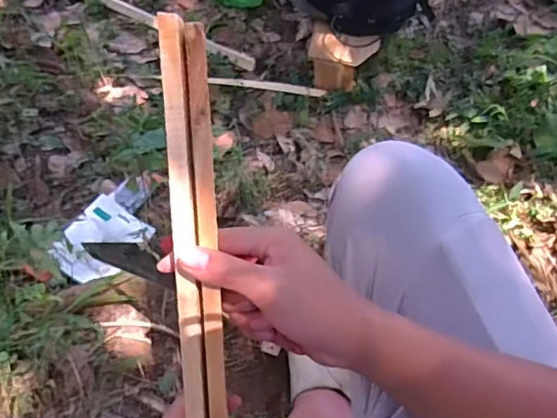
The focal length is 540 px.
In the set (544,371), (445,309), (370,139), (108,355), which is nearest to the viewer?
(544,371)

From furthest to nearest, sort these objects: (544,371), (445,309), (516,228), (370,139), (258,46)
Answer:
(258,46)
(370,139)
(516,228)
(445,309)
(544,371)

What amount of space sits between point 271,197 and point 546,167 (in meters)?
0.670

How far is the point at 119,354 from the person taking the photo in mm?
897

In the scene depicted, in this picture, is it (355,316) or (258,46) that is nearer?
(355,316)

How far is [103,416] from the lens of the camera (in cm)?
82.4

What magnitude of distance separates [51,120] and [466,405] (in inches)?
50.78

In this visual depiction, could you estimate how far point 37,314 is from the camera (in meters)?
0.879

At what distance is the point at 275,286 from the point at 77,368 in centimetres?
57.8

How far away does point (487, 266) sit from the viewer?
18.70 inches

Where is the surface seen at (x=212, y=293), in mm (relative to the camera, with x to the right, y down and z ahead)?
(-45, 59, 387)

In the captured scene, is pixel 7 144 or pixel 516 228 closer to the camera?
pixel 516 228

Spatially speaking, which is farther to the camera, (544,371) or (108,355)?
(108,355)

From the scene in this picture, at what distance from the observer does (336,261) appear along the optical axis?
0.585 m

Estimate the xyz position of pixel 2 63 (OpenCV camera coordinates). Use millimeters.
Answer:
(-736, -393, 1549)

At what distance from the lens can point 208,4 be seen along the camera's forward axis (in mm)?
1806

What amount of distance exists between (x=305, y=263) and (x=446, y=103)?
4.146 ft

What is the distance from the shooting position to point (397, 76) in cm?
160.2

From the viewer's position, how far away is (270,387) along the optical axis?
947 millimetres

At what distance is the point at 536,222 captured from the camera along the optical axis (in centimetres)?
112.1

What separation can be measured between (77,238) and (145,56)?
805 millimetres

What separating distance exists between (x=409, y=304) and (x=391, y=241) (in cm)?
6.0

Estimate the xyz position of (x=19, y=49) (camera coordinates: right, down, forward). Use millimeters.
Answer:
(-725, -455, 1622)
